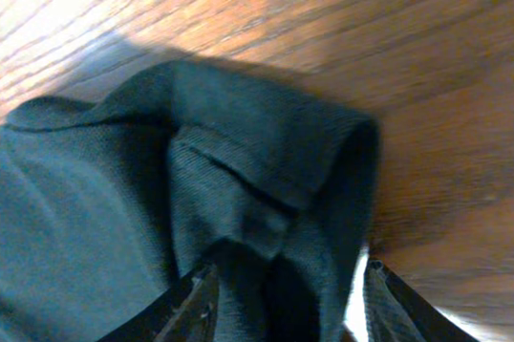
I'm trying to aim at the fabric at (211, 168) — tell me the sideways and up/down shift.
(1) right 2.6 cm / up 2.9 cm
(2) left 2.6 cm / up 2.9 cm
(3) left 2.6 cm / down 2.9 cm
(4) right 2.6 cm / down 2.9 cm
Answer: (2) left 2.6 cm / up 2.9 cm
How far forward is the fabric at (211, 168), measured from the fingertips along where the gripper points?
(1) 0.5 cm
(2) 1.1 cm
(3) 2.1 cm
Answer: (3) 2.1 cm
